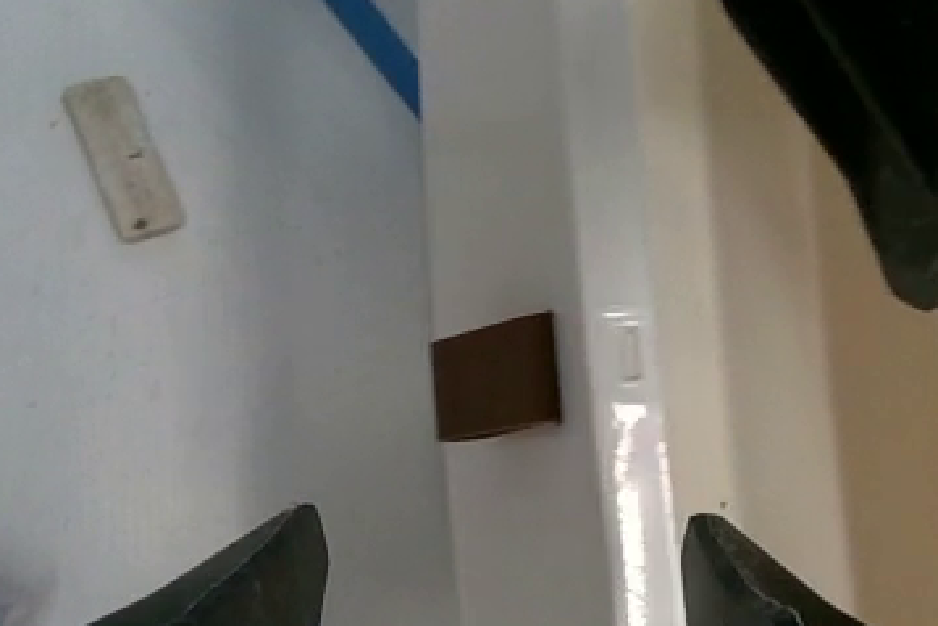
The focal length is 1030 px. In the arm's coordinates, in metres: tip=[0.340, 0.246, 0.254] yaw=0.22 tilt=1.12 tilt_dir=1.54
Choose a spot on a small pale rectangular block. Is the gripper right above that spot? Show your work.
Small pale rectangular block: pixel (103, 106)
Going straight down, the gripper lands at: (213, 568)
Offset right in the image ≈ -0.048 m
Offset up in the image ≈ 0.153 m
Image right, in the arm's axes = (cos(yaw), sin(yaw)) = (cos(0.22), sin(0.22)) = (0.976, 0.218)
Image up, in the arm's axes = (-sin(yaw), cos(yaw)) = (-0.218, 0.976)
Move = offset right × image right + offset up × image up = -0.048 × (0.976, 0.218) + 0.153 × (-0.218, 0.976) = (-0.080, 0.139) m
New position = tip + move = (0.340, 0.246) + (-0.080, 0.139) = (0.260, 0.385) m
Length of the move = √((-0.080)² + 0.139²) = 0.160 m
Lined up (within 0.02 m)? 0.160 ≥ 0.02, so no
